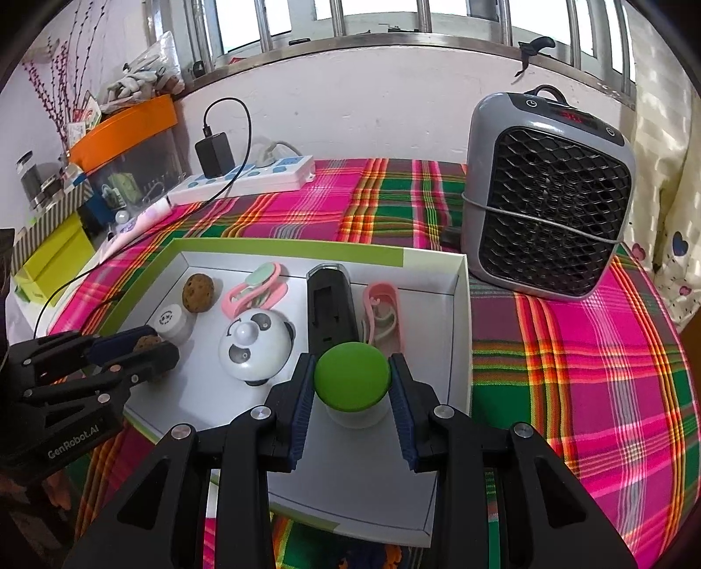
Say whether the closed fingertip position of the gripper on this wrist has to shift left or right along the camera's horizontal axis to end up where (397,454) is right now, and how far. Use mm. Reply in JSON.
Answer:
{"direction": "right", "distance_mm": 22}

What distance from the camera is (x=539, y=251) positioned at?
0.436 ft

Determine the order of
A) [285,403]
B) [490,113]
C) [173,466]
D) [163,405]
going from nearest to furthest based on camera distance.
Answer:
[173,466] → [285,403] → [490,113] → [163,405]

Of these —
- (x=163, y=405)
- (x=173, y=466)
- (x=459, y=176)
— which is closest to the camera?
(x=173, y=466)

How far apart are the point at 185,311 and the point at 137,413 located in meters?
0.085

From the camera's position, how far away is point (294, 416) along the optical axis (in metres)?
0.080

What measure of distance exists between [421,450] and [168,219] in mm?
440

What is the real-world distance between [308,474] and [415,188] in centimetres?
30.2

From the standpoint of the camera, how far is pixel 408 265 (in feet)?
0.532

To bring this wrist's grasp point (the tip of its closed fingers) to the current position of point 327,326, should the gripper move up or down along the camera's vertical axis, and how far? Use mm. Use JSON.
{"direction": "up", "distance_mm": 19}

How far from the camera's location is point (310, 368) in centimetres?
10.9

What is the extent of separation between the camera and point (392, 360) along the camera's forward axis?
0.114 meters

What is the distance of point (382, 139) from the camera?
0.408 meters

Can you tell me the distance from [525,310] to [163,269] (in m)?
0.289

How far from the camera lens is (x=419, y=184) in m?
0.307

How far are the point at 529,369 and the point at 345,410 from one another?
11.1 centimetres

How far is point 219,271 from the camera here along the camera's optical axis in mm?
216

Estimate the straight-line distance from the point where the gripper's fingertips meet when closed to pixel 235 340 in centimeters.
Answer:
6.5

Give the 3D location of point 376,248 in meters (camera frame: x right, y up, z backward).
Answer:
(0.017, 0.027, -0.161)

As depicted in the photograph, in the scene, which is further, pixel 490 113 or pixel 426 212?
pixel 426 212

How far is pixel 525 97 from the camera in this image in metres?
0.092

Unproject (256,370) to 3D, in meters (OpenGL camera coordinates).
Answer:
(-0.050, -0.042, -0.136)

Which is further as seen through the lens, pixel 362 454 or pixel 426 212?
pixel 426 212

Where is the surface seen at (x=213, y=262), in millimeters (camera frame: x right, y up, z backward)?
(-118, 27, -213)

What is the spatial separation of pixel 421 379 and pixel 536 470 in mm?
88

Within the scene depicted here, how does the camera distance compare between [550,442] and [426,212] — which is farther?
[426,212]

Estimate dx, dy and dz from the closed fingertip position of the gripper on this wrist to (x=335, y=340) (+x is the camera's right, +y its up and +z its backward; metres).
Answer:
(-0.008, 0.013, -0.006)
